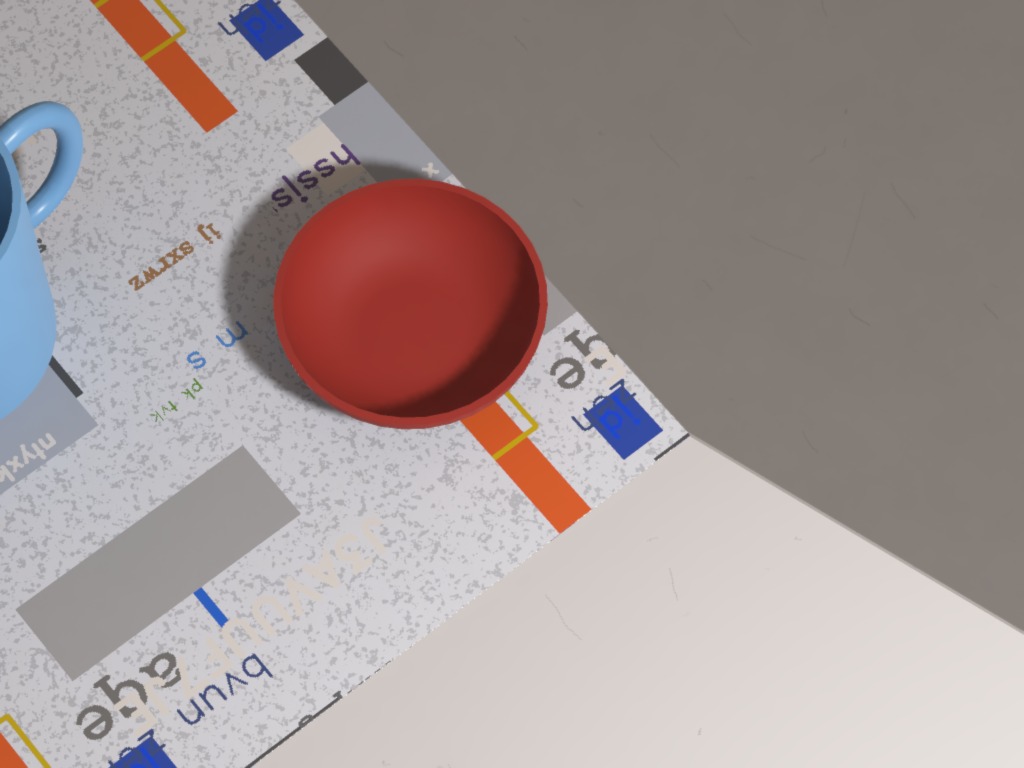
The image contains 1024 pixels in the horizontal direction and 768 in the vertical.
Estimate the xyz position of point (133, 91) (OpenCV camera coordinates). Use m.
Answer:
(-0.149, -0.115, 1.299)

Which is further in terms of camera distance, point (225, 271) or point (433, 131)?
point (433, 131)

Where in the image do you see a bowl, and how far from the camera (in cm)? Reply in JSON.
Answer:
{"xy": [410, 303], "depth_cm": 125.6}

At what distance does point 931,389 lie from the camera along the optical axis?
89.48 inches

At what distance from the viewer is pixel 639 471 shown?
123.2 centimetres

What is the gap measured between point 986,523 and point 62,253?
1092mm

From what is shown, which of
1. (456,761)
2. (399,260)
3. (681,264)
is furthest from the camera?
(681,264)

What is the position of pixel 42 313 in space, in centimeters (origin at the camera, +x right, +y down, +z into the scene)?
(-17.4, -2.6, 122.2)

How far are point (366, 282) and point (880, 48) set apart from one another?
3.902 feet

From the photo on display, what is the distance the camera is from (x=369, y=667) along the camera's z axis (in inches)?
47.21

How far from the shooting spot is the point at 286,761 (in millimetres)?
1185

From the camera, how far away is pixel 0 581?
1.212 meters

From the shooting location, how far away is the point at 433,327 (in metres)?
1.252

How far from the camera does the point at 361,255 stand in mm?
1260

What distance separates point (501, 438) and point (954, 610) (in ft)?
0.591

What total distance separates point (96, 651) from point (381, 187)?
0.205m

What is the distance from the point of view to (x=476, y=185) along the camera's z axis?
233.8 centimetres
